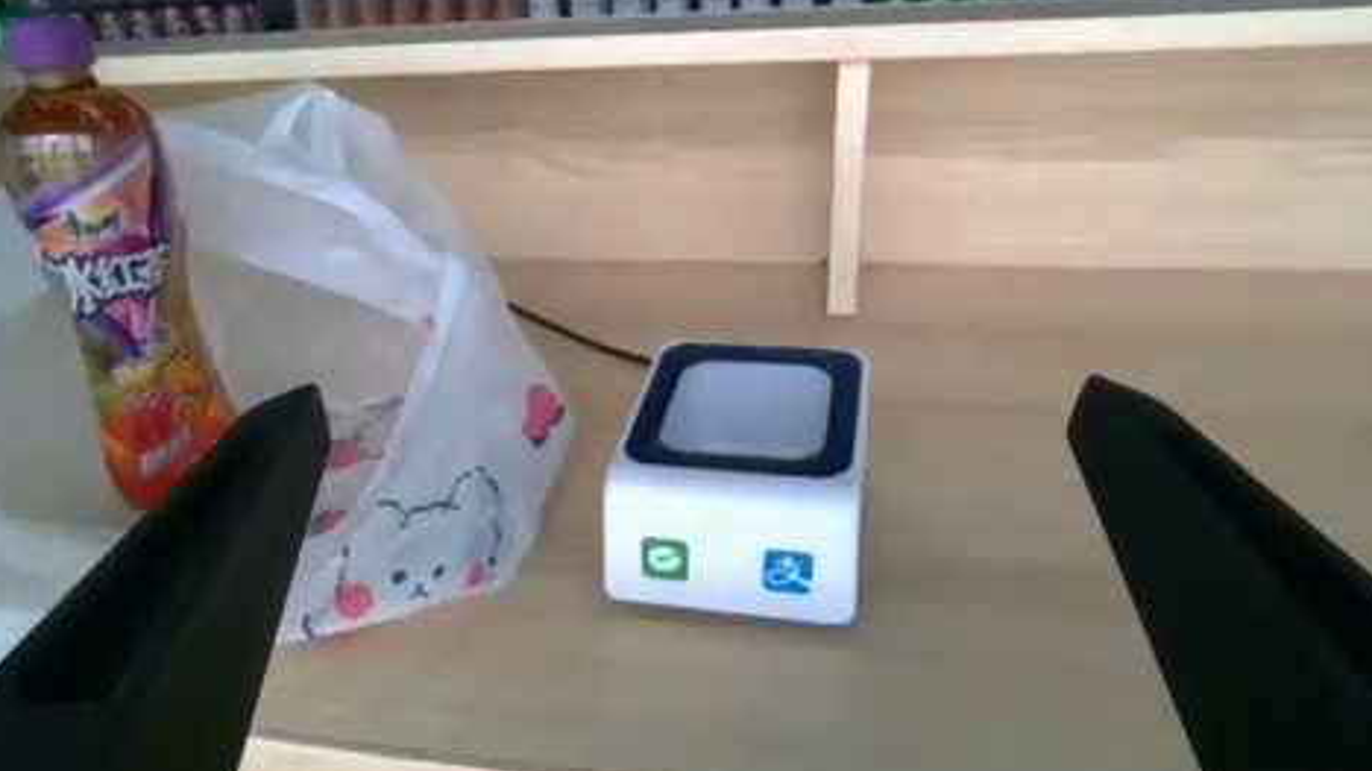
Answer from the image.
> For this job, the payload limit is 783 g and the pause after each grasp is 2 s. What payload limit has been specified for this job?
The specified payload limit is 783 g.
> Width of the scanner near (740, 482) please. Answer in cm.
Roughly 9.4 cm
> I'd like the distance from the camera to the scanner near (740, 482). Answer in cm.
Roughly 35.1 cm
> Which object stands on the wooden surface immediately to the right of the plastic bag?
A white box-shaped scanner with a dark-framed top stands immediately to the right of the bag.
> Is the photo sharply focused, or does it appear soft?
The photo appears somewhat soft, with fine details and small lettering blurred.
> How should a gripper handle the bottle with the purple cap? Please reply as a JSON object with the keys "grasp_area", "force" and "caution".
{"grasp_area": "the middle of the bottle's body", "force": "moderate", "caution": "avoid squeezing hard enough to deform the bottle, and do not catch the plastic bag"}
